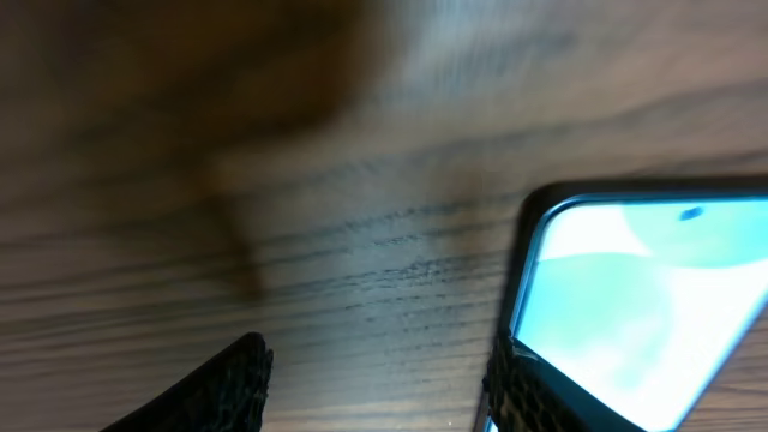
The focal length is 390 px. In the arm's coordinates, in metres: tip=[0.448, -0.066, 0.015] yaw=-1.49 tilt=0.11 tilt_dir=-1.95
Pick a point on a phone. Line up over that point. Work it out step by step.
Phone: at (633, 304)
Going straight down, the gripper lands at: (375, 309)
Offset right in the picture ≈ 0.070 m
Offset up in the picture ≈ 0.003 m
Picture right, in the arm's axes = (cos(yaw), sin(yaw)) = (cos(-1.49), sin(-1.49)) = (0.081, -0.997)
Picture up, in the arm's axes = (-sin(yaw), cos(yaw)) = (0.997, 0.081)
Move = offset right × picture right + offset up × picture up = 0.070 × (0.081, -0.997) + 0.003 × (0.997, 0.081) = (0.009, -0.070) m
Target = tip + move = (0.448, -0.066) + (0.009, -0.070) = (0.457, -0.136) m
Length of the move = √(0.009² + (-0.070)²) = 0.071 m
Lined up before the move (within 0.02 m)? 0.071 ≥ 0.02, so no
